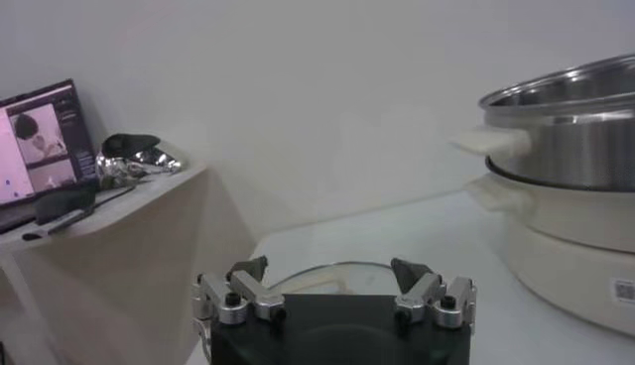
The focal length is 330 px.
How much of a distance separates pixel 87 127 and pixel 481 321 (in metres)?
0.873

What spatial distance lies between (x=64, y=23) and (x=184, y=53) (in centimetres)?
28.1

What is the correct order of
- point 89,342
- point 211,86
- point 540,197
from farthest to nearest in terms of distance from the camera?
point 89,342 → point 211,86 → point 540,197

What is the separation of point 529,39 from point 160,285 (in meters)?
1.036

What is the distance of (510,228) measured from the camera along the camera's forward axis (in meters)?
0.375

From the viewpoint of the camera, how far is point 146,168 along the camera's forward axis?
27.97 inches

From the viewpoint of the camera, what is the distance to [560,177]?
0.274m

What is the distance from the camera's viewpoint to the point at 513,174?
0.321 meters

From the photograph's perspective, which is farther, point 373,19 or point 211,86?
point 211,86

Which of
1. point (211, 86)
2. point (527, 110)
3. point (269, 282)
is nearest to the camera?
point (527, 110)

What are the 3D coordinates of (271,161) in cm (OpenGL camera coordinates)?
(-10.9, 5.2, -74.9)

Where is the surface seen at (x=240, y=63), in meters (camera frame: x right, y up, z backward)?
(-0.168, 0.256, -0.696)

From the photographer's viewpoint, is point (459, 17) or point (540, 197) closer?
point (540, 197)

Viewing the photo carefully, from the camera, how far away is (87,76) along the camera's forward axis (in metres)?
0.747

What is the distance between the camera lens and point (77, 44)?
72.8cm

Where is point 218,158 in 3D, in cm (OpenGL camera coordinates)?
(-23.5, 6.0, -76.3)

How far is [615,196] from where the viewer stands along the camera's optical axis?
0.249 meters

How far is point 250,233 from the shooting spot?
0.809 meters

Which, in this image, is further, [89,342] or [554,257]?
[89,342]

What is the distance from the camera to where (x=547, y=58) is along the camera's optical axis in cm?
61.7

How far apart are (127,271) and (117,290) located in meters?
0.077

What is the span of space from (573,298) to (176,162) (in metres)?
0.702

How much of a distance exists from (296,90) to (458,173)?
1.285 ft
